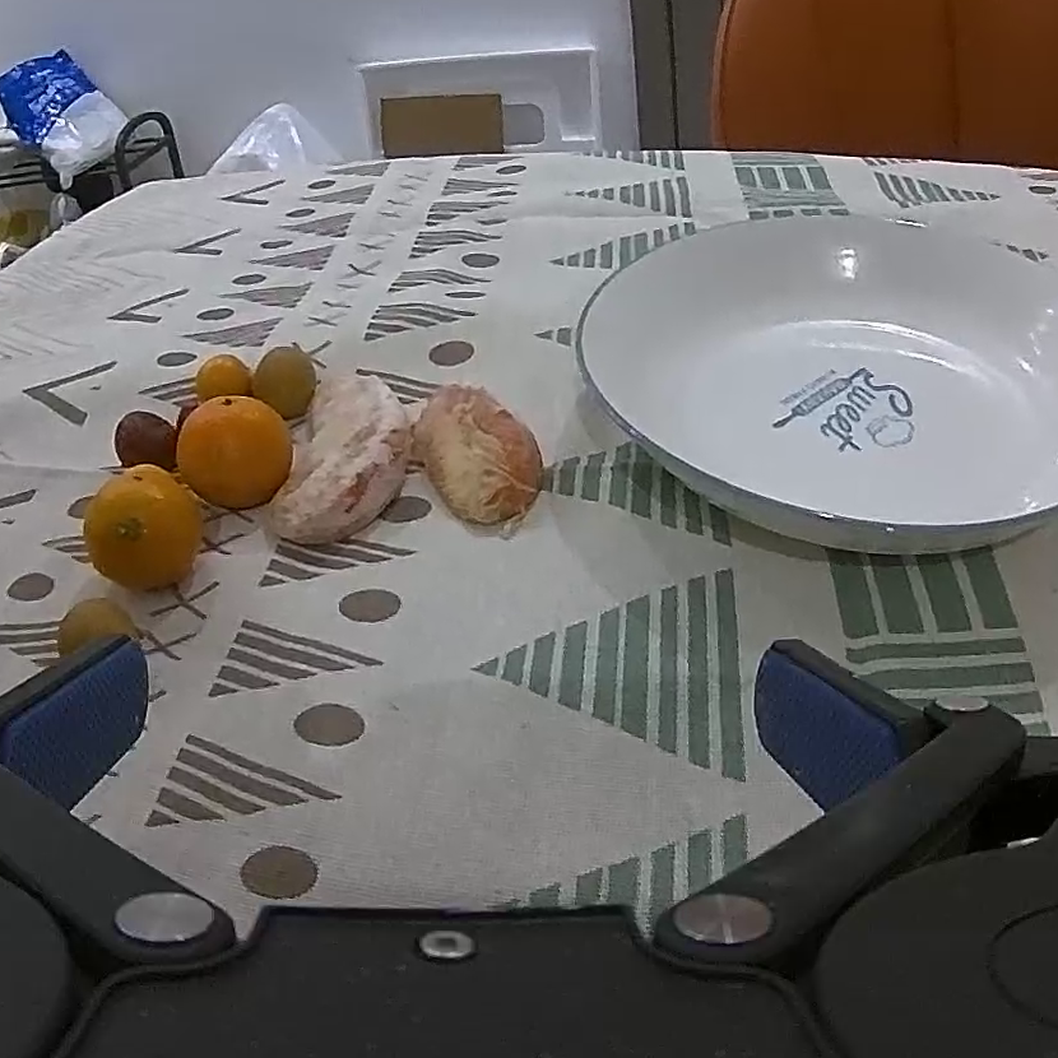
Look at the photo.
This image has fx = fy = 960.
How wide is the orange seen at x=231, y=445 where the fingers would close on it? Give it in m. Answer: 0.040 m
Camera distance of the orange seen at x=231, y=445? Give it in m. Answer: 0.320 m
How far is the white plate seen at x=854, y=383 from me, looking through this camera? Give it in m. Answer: 0.336 m
